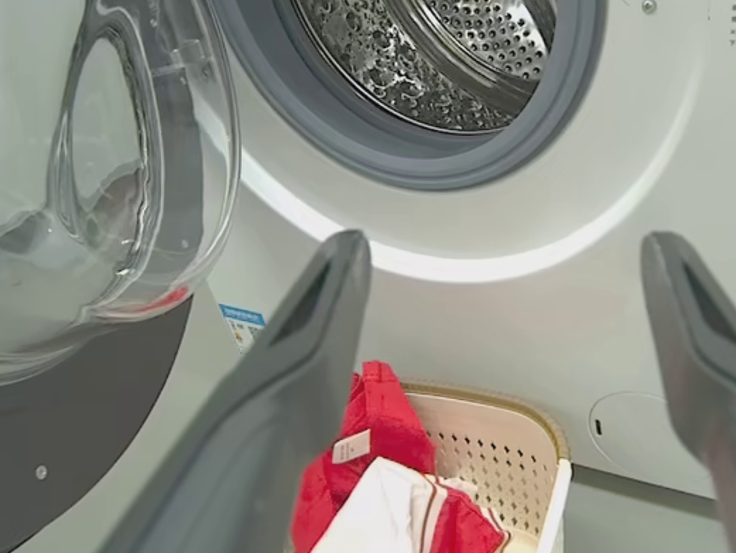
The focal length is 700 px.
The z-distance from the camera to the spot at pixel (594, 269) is 52 centimeters.
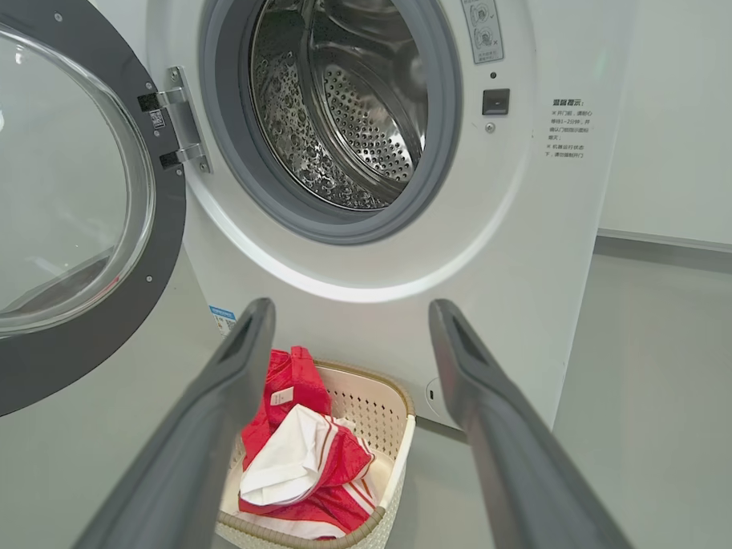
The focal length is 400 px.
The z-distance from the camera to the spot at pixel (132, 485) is 6 centimeters.
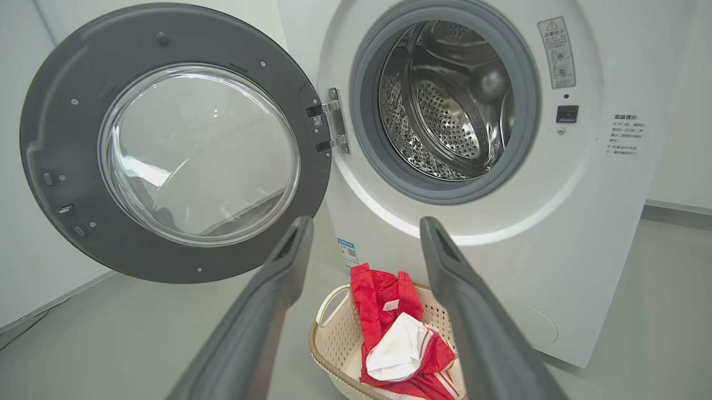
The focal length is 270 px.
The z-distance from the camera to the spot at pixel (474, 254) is 51 centimeters.
